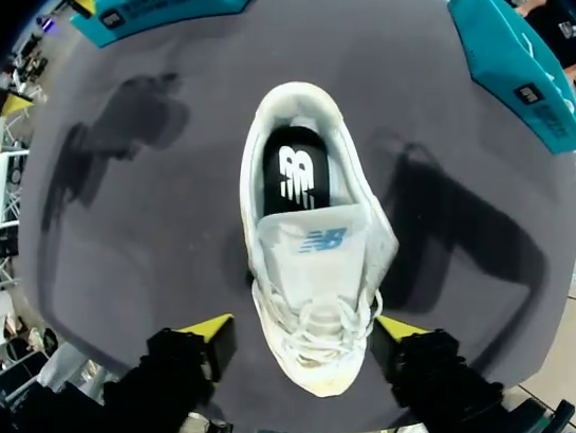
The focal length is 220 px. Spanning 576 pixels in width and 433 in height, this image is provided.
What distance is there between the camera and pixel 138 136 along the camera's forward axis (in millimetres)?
239

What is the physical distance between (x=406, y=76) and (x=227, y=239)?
320 mm

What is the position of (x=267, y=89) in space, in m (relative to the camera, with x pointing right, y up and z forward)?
(-0.026, 0.154, 0.237)

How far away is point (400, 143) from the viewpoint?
0.235 meters

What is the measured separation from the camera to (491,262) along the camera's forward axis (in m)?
0.229

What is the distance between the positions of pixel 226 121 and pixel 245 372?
30.8 centimetres

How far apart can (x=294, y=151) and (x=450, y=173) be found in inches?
8.14

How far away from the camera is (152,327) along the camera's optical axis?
234 mm

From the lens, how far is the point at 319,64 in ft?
0.779

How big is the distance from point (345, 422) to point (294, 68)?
20.23 inches

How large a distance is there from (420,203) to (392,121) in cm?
10.7

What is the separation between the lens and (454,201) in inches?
9.15

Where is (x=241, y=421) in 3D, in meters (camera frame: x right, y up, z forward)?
(-0.081, -0.312, 0.228)

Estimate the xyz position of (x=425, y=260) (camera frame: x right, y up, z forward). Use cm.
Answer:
(16.8, -5.2, 23.2)

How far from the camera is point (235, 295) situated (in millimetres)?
233

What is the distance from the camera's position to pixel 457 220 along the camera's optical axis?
0.232m

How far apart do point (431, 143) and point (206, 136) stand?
0.278 meters

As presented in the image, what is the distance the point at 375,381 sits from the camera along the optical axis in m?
0.228
